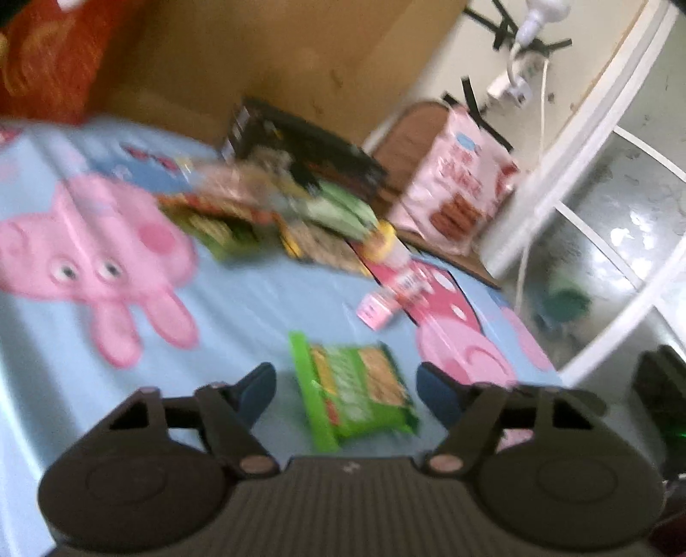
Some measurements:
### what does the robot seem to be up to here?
picking up a small packet

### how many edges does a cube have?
twelve edges

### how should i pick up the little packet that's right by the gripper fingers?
close the fingers gently on its sides so the contents don't get crushed.

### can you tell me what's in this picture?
a black gripper is reaching over a table with a blue cartoon pig cloth, with a green packet close by and a pile of assorted packets, a black box and a pink bag further back.

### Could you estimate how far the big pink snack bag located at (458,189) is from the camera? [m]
0.482 metres.

